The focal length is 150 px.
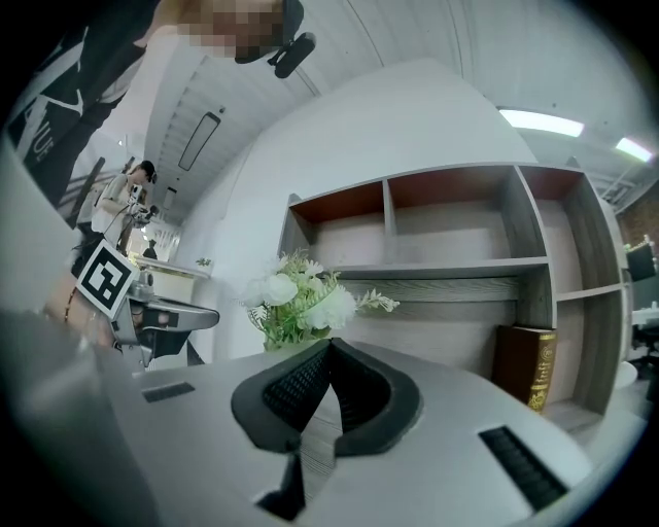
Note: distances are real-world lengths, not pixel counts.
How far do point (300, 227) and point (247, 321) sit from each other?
20.70 inches

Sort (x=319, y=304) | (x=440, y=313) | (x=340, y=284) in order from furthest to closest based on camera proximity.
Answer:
(x=340, y=284), (x=440, y=313), (x=319, y=304)

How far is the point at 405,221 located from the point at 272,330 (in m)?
0.42

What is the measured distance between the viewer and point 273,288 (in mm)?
158

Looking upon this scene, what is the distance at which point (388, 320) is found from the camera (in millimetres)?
373

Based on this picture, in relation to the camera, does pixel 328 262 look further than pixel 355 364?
Yes

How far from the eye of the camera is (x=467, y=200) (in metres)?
0.33

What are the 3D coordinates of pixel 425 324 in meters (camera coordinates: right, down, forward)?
(0.230, 0.150, 0.326)

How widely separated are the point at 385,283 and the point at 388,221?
0.552 feet

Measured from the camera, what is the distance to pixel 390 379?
0.06m

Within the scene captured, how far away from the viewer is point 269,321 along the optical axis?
0.20 m

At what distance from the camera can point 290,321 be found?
0.19 metres

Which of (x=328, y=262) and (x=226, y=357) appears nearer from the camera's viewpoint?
(x=328, y=262)

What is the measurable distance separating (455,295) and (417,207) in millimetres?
263

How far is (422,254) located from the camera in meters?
0.37

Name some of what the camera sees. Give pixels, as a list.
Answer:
- flowers (300, 300)
- book (525, 365)

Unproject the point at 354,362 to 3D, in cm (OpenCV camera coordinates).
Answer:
(1.4, 5.7, 7.9)

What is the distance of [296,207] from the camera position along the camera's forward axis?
1.588ft
